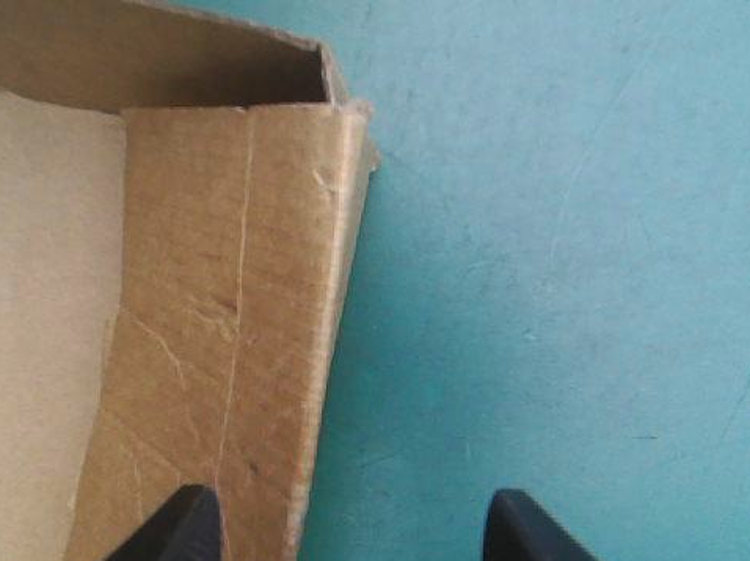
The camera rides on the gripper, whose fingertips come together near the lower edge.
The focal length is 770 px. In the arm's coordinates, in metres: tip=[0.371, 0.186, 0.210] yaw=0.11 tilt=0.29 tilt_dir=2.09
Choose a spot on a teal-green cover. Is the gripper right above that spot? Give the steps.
Teal-green cover: pixel (595, 235)
Going straight down, the gripper lands at: (391, 400)
Offset right in the image ≈ 0.062 m
Offset up in the image ≈ 0.054 m
Image right, in the arm's axes = (cos(yaw), sin(yaw)) = (cos(0.11), sin(0.11)) = (0.994, 0.110)
Image up, in the arm's axes = (-sin(yaw), cos(yaw)) = (-0.110, 0.994)
Move = offset right × image right + offset up × image up = 0.062 × (0.994, 0.110) + 0.054 × (-0.110, 0.994) = (0.056, 0.060) m
Target = tip + move = (0.371, 0.186) + (0.056, 0.060) = (0.427, 0.246) m
Length of the move = √(0.056² + 0.060²) = 0.082 m
Lined up (within 0.02 m)? 0.082 ≥ 0.02, so no
